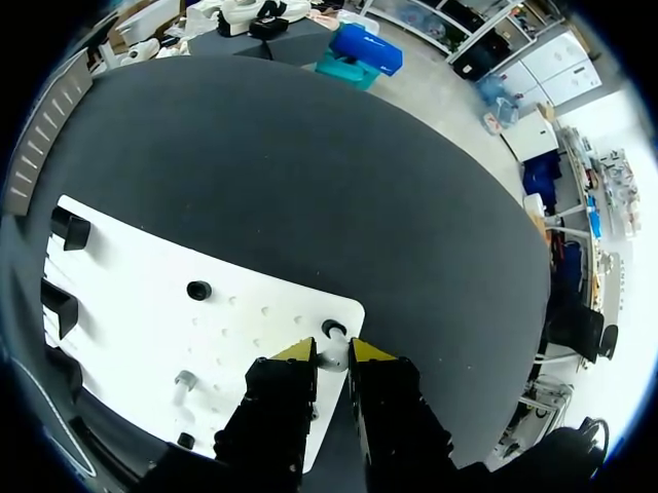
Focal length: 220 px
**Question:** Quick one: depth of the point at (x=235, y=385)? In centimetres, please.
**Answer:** about 10.7 cm

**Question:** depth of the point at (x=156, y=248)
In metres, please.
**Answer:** about 0.100 m

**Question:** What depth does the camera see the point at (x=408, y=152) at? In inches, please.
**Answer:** about 6.5 in

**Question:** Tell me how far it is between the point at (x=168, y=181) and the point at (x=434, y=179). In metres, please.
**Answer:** about 0.214 m

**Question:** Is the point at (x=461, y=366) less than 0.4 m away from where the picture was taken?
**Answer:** yes

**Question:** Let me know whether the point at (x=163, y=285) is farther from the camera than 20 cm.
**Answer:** no

